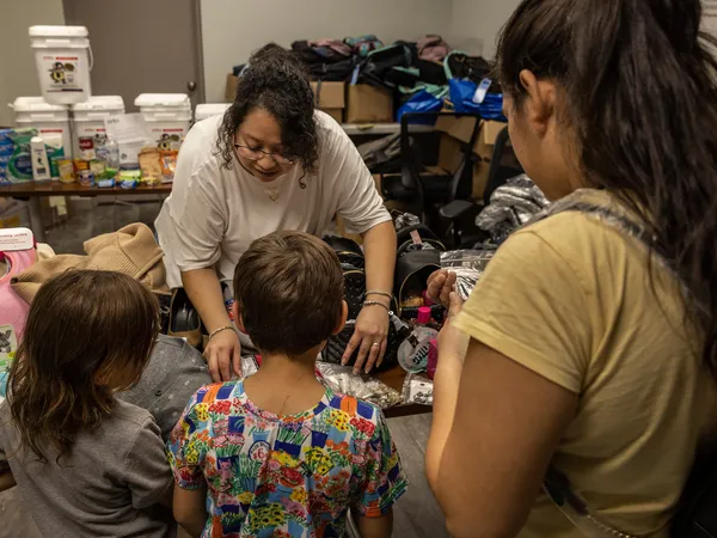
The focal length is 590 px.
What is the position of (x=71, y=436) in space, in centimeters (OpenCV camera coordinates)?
(-50, 29, 98)

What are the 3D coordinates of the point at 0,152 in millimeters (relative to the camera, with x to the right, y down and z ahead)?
(-1907, -621, 3003)

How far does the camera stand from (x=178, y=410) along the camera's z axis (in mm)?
1294

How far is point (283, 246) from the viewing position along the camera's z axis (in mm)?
1053

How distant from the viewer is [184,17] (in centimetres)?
484

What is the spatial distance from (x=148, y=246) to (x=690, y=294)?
1.64m

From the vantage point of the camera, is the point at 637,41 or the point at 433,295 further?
the point at 433,295

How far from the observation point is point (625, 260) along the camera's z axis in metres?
0.60

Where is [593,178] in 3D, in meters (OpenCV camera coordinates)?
(0.26, -0.10, 0.66)

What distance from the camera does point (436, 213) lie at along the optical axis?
406 cm

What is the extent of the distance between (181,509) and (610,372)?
0.82 m

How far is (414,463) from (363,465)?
4.35 feet

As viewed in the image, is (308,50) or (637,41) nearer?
(637,41)

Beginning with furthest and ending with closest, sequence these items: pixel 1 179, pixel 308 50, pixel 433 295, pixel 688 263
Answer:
pixel 308 50 > pixel 1 179 > pixel 433 295 > pixel 688 263

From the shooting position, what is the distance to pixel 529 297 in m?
0.61

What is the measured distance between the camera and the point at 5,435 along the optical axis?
3.31 feet

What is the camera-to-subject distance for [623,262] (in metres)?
0.60

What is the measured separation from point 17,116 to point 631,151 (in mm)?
3402

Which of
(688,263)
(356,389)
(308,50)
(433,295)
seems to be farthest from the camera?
(308,50)

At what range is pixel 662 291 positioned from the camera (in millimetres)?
607

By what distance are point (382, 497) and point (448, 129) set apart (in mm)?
3546

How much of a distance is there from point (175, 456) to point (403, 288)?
933mm

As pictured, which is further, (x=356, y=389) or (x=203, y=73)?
(x=203, y=73)
